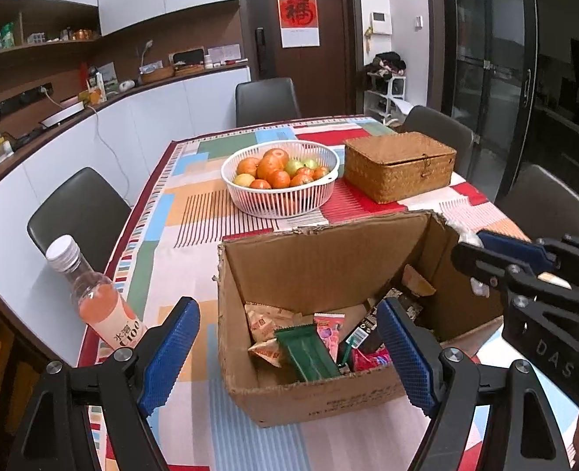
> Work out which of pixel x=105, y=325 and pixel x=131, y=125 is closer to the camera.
pixel x=105, y=325
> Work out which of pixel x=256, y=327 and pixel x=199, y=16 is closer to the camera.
pixel x=256, y=327
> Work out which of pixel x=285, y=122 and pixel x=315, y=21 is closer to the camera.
pixel x=285, y=122
